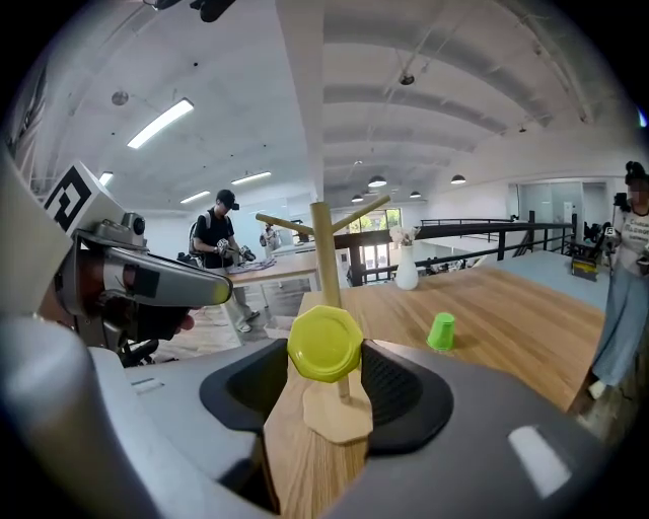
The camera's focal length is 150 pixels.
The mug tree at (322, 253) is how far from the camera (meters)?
0.156 meters
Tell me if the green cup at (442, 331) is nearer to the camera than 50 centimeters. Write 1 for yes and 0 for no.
1
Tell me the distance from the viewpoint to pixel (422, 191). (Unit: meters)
6.401 meters
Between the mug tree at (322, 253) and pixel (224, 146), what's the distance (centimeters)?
486.6 centimeters
